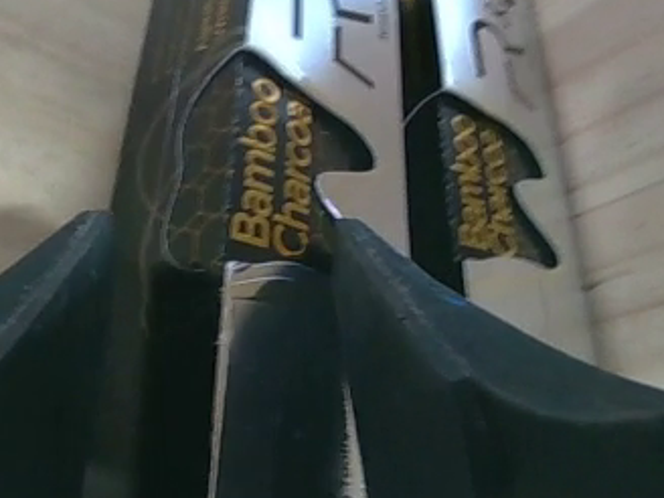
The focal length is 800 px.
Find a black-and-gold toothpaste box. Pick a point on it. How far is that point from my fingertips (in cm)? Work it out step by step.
Where the fingertips would meet: at (219, 235), depth ≈ 14.9 cm
Black-and-gold toothpaste box: at (264, 126), depth ≈ 15.1 cm
Ahead = object depth − fingertip depth = 15.1 − 14.9 = 0.2 cm
Right of the fingertips ≈ 0.8 cm
Down from the fingertips ≈ -2.0 cm
Total distance = √(ahead² + right² + down²) = √(0.2² + 0.8² + (-2.0)²) = 2.2 cm
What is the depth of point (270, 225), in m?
0.140
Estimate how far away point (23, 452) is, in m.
0.090
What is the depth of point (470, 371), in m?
0.077
